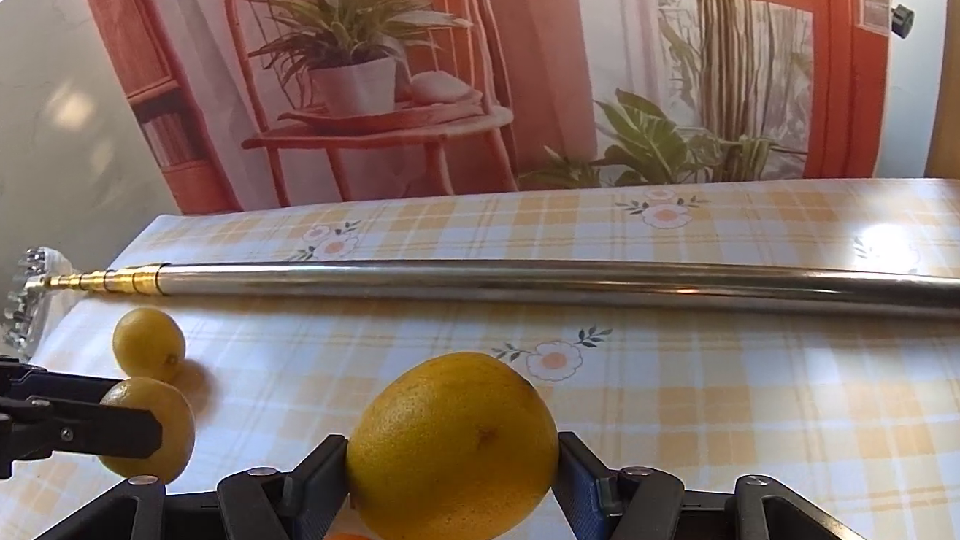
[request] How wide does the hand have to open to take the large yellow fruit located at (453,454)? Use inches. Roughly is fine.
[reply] 2 in or so.
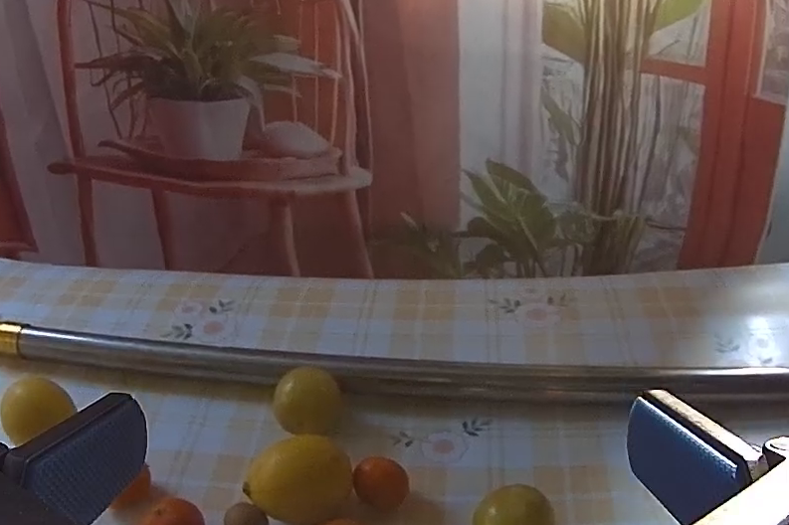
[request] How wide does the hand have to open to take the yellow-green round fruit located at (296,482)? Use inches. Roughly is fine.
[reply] 2 in or so.
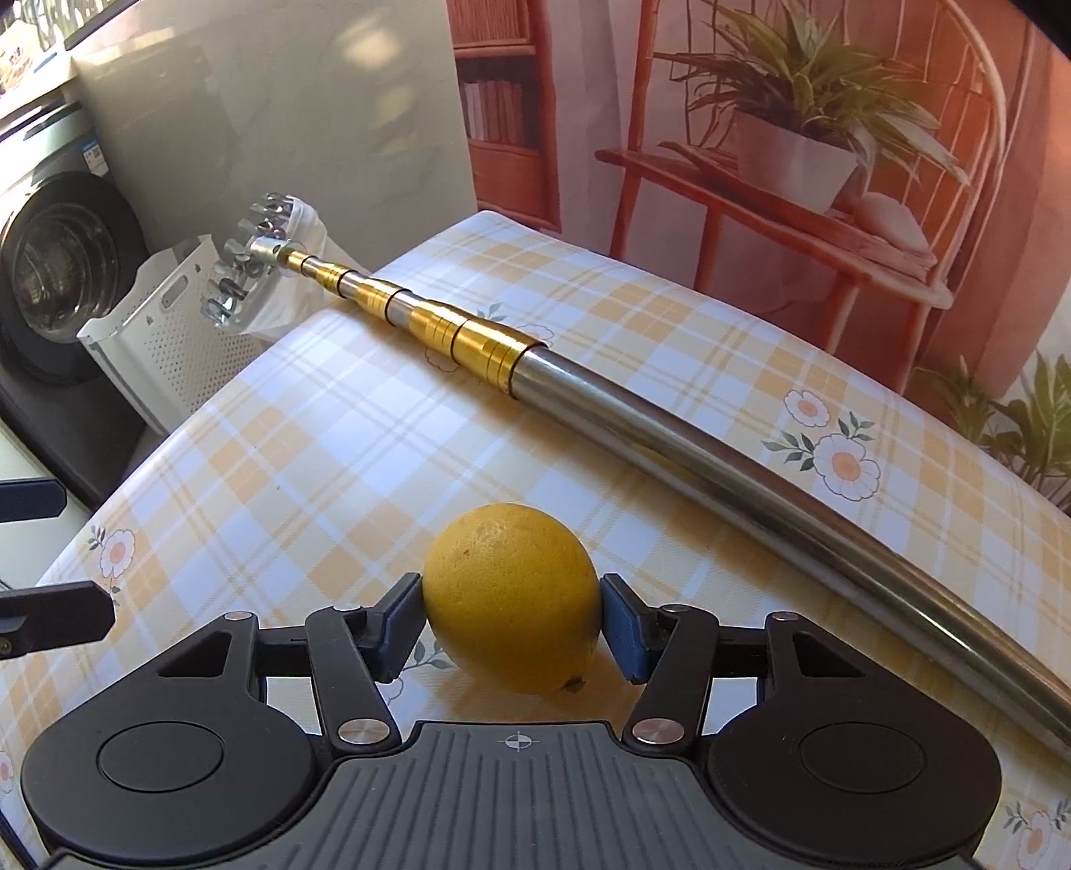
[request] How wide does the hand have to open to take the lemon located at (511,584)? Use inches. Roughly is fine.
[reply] 2 in or so.
